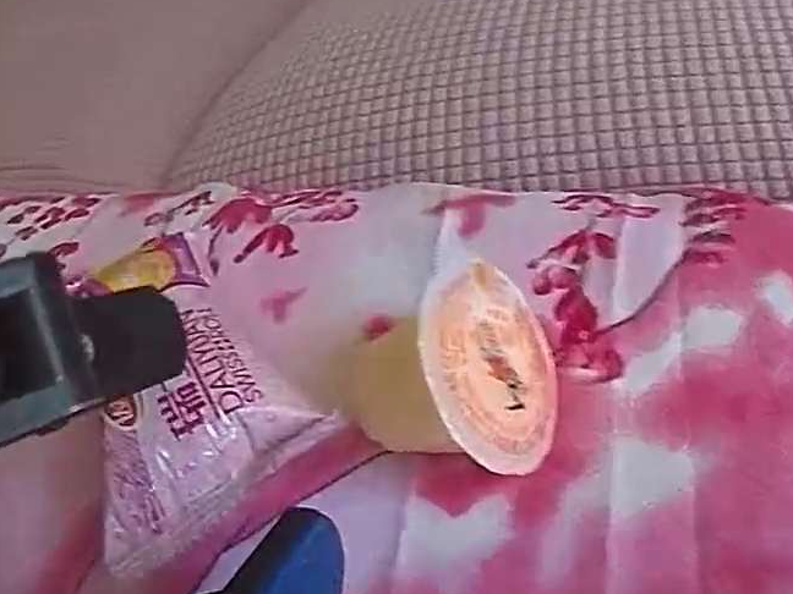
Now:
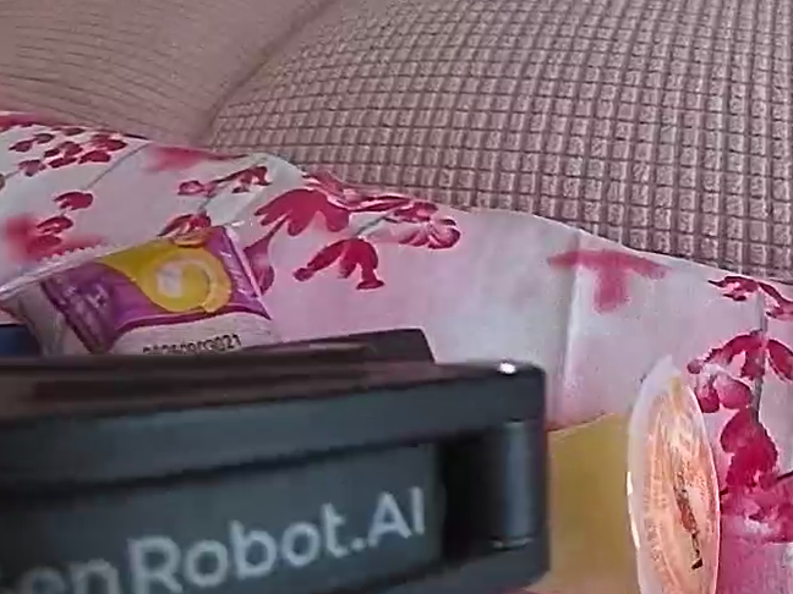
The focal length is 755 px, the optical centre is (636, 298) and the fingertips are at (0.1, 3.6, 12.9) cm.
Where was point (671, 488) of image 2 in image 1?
[476, 349]
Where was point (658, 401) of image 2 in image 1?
[456, 284]
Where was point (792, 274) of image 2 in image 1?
[633, 185]
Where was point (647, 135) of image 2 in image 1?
[511, 100]
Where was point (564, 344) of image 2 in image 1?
[432, 267]
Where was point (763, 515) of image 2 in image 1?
[590, 363]
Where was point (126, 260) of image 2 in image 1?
[102, 275]
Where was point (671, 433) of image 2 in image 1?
[475, 308]
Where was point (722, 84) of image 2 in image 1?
[573, 46]
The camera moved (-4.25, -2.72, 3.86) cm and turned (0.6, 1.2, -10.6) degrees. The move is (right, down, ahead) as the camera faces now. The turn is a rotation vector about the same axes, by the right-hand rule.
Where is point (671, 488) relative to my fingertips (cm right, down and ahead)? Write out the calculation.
Same point in image 1: (476, 349)
Lens distortion: small
With the camera's turn undone = (476, 349) rotated by (-0.6, -1.2, 10.6) degrees = (452, 325)
Disparity in x = 452 - 671 = -219 px
Pixels from centre = 452 - 636 = -184 px
Depth = (focal length · move right - pixels from centre · move ahead) / disparity = (755 · (-4.25) - (-184) · 3.86) / (-219) = (-3208.75 - (-710.24)) / (-219) = -2498.51 / (-219) = 11.4 cm
Right of the camera = (x - centre x) · depth / focal length = (671 - 636) · 11.4 / 755 = 0.5 cm
Down from the camera = (y - centre y) · depth / focal length = (488 - 298) · 11.4 / 755 = 2.9 cm
From the fingertips = (right, down, depth) - fingertips = (0.5, 2.9, 11.4) - (0.1, 3.6, 12.9) = (0.4, -0.7, -1.5) cm
Would the fingertips close on that exact spot? maybe
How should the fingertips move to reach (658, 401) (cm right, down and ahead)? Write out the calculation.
Same point in image 1: (456, 284)
Lens distortion: small
With the camera's turn undone = (456, 284) rotated by (-0.6, -1.2, 10.6) degrees = (444, 257)
Disparity in x = 444 - 658 = -214 px
Pixels from centre = 444 - 636 = -192 px
Depth = (focal length · move right - pixels from centre · move ahead) / disparity = (755 · (-4.25) - (-192) · 3.86) / (-214) = (-3208.75 - (-741.12)) / (-214) = -2467.63 / (-214) = 11.5 cm
Right of the camera = (x - centre x) · depth / focal length = (658 - 636) · 11.5 / 755 = 0.3 cm
Down from the camera = (y - centre y) · depth / focal length = (401 - 298) · 11.5 / 755 = 1.6 cm
From the fingertips = (right, down, depth) - fingertips = (0.3, 1.6, 11.5) - (0.1, 3.6, 12.9) = (0.2, -2.0, -1.4) cm
Would the fingertips close on that exact spot? no
